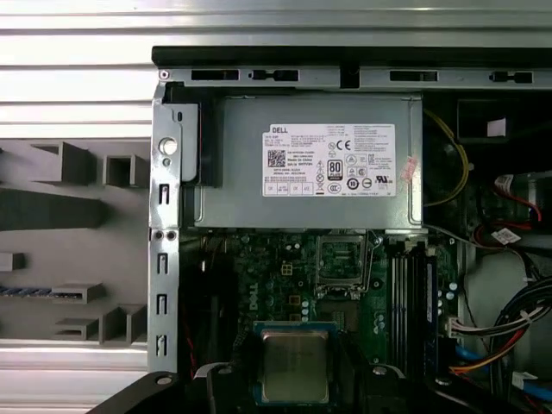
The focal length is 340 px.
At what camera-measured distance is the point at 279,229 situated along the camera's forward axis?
208 millimetres

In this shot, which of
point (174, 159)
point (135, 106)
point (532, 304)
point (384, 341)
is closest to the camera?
point (174, 159)

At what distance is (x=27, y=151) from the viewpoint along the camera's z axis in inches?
14.09

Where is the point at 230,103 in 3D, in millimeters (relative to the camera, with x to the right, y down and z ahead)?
(-27, -64, 201)

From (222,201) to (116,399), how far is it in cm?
12.3

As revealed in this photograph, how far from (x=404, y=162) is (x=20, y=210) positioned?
0.855 ft

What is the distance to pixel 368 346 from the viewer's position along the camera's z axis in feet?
1.103

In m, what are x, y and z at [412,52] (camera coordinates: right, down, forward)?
(0.075, -0.087, 0.186)

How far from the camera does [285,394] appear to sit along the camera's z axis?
148 mm

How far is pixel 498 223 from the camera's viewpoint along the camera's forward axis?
295 mm

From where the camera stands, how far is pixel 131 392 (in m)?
0.095

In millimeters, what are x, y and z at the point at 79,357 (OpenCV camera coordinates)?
(-205, 153, 352)

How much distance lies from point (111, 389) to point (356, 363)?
0.331 metres

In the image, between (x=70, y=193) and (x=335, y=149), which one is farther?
(x=70, y=193)

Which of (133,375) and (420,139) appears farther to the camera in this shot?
(133,375)

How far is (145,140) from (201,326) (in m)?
0.238

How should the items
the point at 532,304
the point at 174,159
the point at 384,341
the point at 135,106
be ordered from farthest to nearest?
the point at 135,106 > the point at 384,341 > the point at 532,304 > the point at 174,159

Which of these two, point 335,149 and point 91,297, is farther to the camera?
point 91,297

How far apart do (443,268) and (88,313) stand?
36.5 centimetres

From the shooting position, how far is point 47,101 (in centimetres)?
36.6

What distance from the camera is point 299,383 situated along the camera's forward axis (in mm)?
148

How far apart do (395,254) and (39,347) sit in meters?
0.380

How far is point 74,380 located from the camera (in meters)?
0.351
